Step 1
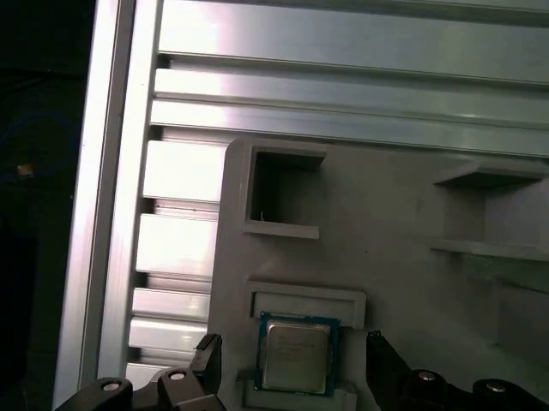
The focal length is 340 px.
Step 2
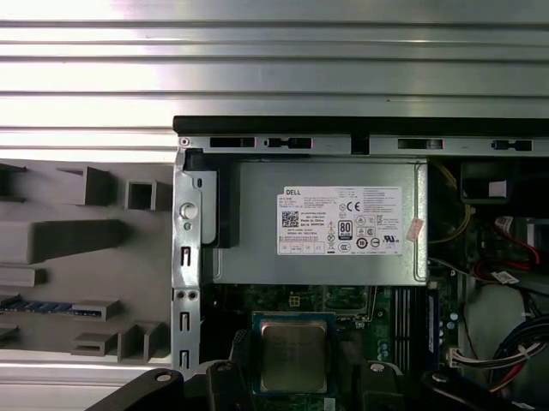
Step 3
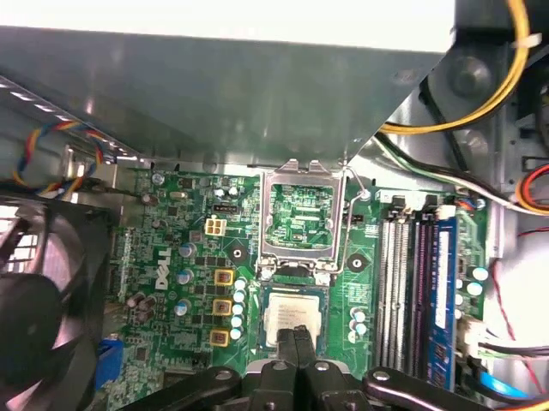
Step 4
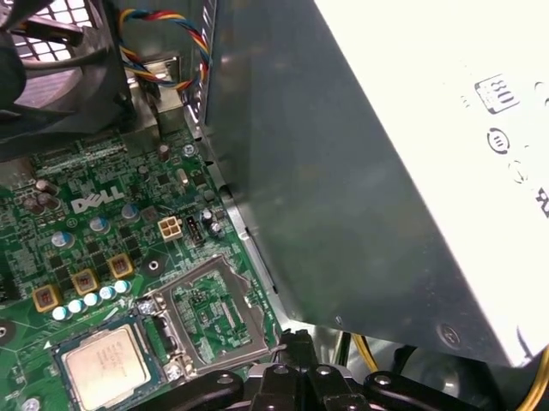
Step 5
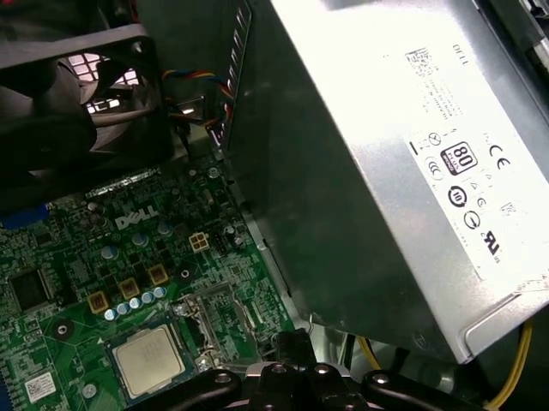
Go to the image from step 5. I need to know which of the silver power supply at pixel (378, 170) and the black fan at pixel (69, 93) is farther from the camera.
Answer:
the black fan
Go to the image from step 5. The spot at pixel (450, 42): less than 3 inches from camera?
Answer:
no
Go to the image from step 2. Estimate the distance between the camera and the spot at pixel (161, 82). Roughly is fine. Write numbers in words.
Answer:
fifteen inches
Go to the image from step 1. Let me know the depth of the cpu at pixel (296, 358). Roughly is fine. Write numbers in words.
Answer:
six inches
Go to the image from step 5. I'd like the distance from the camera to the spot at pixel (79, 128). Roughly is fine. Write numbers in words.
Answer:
five inches
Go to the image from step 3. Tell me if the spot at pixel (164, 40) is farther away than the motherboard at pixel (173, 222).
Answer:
no
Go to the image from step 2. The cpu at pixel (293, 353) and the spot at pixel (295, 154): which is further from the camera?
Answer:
the spot at pixel (295, 154)
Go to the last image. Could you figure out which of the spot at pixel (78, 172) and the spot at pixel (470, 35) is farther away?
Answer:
the spot at pixel (78, 172)
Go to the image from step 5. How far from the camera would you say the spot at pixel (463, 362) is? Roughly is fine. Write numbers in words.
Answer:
four inches
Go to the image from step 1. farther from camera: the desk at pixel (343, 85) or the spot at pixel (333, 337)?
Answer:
the desk at pixel (343, 85)
